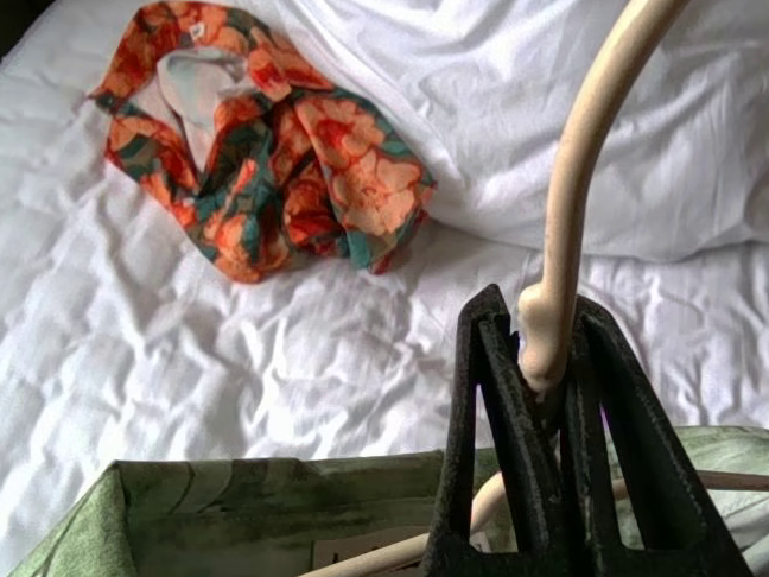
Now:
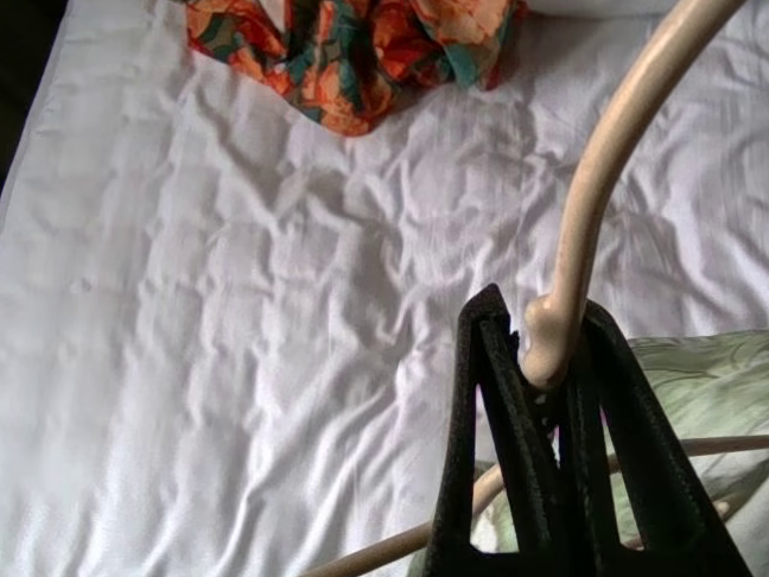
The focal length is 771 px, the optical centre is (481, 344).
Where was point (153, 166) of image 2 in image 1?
[32, 258]
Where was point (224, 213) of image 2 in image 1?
[93, 322]
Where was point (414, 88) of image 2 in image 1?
[310, 255]
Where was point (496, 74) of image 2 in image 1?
[387, 262]
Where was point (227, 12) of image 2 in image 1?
[152, 137]
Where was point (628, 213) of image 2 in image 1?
hidden
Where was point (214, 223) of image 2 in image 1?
[79, 330]
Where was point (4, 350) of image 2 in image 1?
out of view
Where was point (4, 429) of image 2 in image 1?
out of view
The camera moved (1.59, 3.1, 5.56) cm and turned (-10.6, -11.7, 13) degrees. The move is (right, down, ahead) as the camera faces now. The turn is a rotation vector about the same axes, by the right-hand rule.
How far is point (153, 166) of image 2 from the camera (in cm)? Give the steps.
Match in image 1: (32, 258)
Lens distortion: small
With the camera's turn undone = (32, 258) rotated by (10.6, 11.7, -13) degrees = (191, 206)
Shift in y = 206 - 166 = 40 px
Pixels from centre = 206 - 344 = -138 px
Depth = (focal length * move down - pixels from centre * move ahead) / shift = (771 * 3.1 - (-138) * 5.56) / 40 = (2390.1 - (-767.28)) / 40 = 3157.38 / 40 = 78.9 cm
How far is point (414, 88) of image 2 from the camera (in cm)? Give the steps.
Match in image 1: (310, 255)
Lens distortion: small
With the camera's turn undone = (310, 255) rotated by (10.6, 11.7, -13) degrees = (434, 135)
Shift in y = 135 - 88 = 47 px
Pixels from centre = 135 - 344 = -209 px
Depth = (focal length * move down - pixels from centre * move ahead) / shift = (771 * 3.1 - (-209) * 5.56) / 47 = (2390.1 - (-1162.04)) / 47 = 3552.14 / 47 = 75.6 cm
